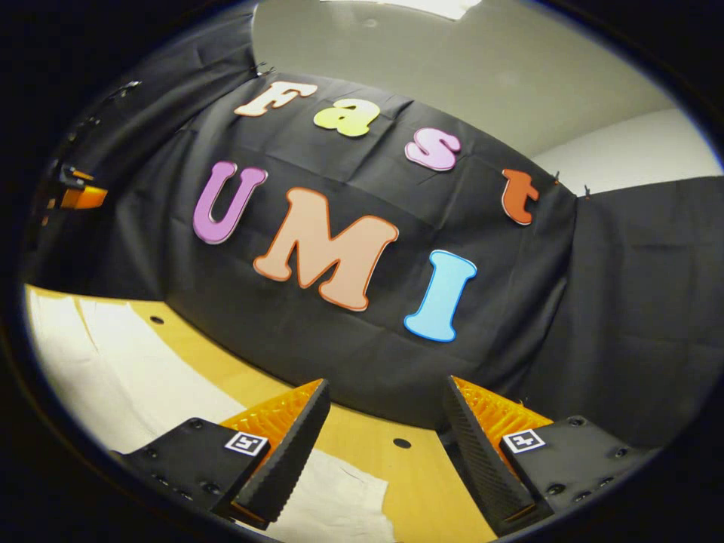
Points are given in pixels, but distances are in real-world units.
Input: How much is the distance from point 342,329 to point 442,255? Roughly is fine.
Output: 391 mm
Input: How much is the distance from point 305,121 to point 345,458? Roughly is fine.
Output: 1094 mm
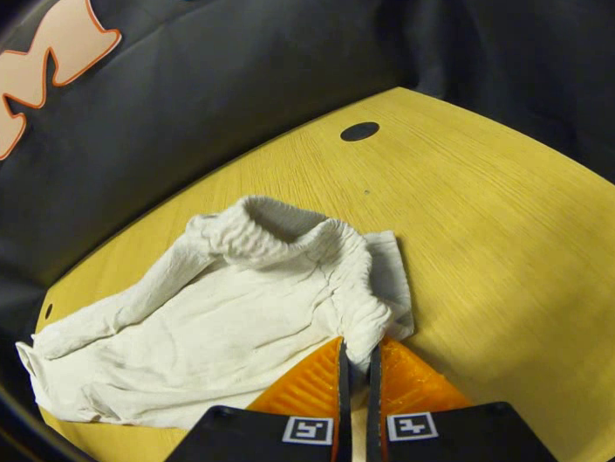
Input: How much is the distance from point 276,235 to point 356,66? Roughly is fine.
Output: 452 mm
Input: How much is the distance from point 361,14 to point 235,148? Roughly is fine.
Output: 373 mm
